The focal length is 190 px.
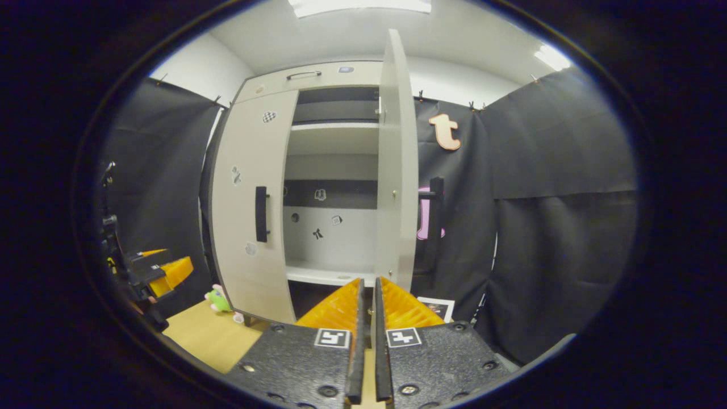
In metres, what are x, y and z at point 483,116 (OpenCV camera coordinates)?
(0.826, -0.732, 0.917)

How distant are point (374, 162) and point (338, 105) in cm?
27.4

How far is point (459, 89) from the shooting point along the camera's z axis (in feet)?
3.058

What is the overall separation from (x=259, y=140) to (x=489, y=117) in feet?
4.287

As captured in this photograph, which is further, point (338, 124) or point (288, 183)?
point (288, 183)

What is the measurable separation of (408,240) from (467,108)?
132.9cm

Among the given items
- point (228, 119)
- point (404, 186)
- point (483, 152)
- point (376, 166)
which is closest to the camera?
point (404, 186)

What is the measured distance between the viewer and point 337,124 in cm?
42.1

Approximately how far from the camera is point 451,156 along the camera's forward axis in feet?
3.082

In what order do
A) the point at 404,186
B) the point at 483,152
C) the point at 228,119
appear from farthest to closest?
the point at 483,152 > the point at 228,119 > the point at 404,186

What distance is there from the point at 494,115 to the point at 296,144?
1193mm

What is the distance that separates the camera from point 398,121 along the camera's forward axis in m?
0.166

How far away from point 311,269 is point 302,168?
1.438 feet

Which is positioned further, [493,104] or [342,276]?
[493,104]

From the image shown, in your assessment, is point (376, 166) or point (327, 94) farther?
point (376, 166)

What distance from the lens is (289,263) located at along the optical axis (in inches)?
24.48

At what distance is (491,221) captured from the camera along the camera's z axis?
91.8 cm

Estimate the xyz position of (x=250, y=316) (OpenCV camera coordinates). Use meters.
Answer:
(-0.406, 0.435, 0.440)

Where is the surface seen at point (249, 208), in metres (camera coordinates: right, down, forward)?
(-0.303, 0.000, 0.410)

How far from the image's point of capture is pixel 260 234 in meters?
0.377

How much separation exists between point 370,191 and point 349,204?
0.096 metres

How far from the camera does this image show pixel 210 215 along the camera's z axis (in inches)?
15.84

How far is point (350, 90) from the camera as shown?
43.7cm
